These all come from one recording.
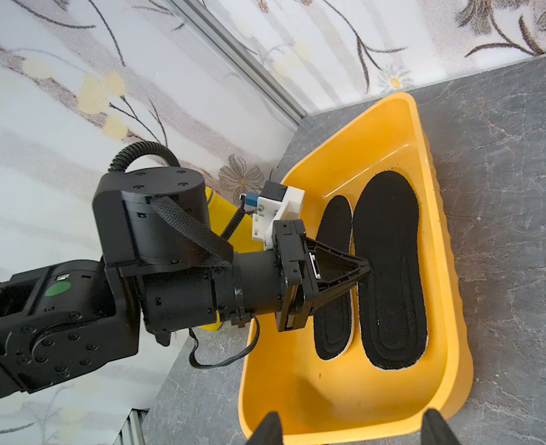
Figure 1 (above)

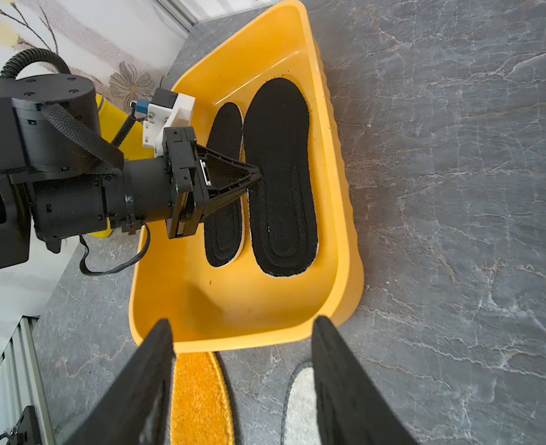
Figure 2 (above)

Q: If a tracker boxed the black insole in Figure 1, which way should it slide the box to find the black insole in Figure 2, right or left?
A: Left.
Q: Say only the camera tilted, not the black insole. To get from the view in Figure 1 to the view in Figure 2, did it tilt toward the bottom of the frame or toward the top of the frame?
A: Toward the bottom of the frame.
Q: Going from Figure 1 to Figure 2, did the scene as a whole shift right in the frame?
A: No.
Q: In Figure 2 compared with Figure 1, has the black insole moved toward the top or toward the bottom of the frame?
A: Toward the top.
